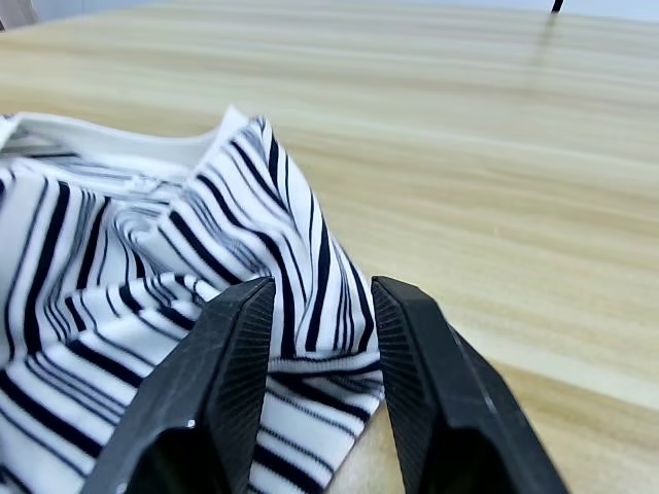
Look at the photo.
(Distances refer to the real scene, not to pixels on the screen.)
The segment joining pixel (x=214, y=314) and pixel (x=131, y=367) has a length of 4.5 cm.
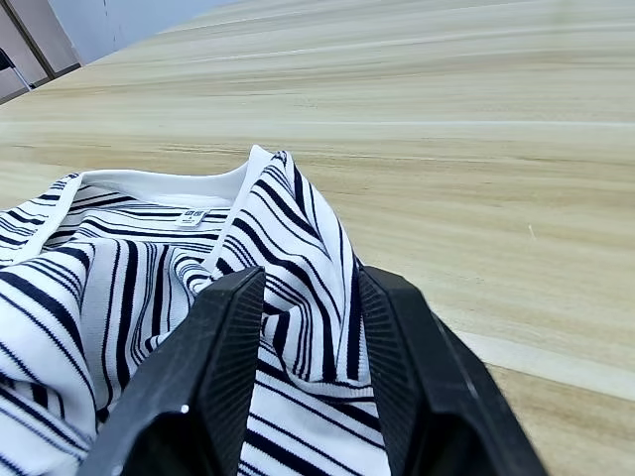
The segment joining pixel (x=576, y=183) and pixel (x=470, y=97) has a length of 11.5 cm.
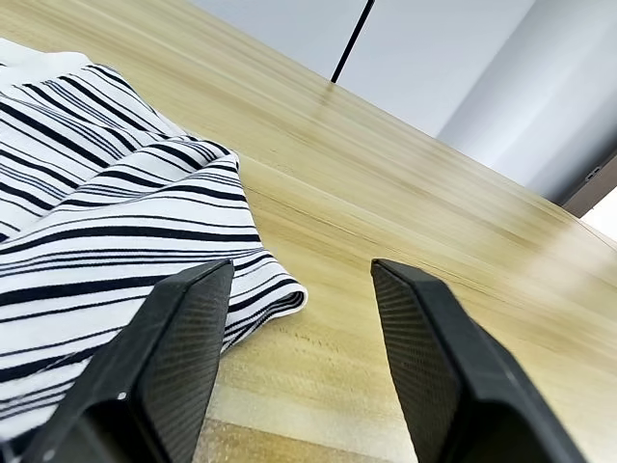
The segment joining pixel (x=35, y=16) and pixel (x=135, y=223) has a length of 27.9 cm.
